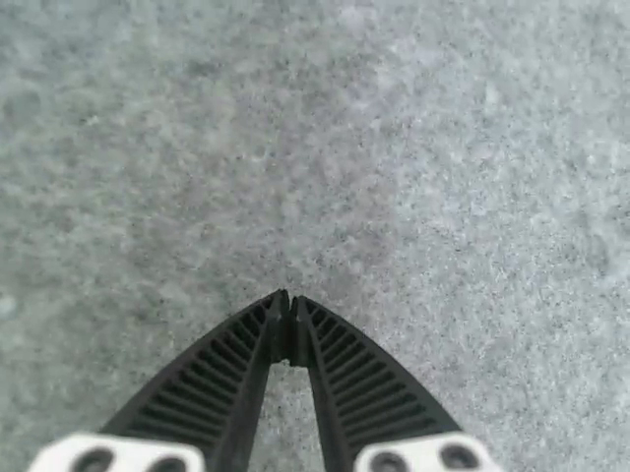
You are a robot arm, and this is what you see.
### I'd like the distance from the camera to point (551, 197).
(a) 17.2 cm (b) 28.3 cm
a

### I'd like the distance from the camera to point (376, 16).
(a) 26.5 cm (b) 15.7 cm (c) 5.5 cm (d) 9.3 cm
b

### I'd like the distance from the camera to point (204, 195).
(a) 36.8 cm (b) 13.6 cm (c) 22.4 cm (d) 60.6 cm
b

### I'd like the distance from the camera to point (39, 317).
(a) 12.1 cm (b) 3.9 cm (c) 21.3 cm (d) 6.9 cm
a

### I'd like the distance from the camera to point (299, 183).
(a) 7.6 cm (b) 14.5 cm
b

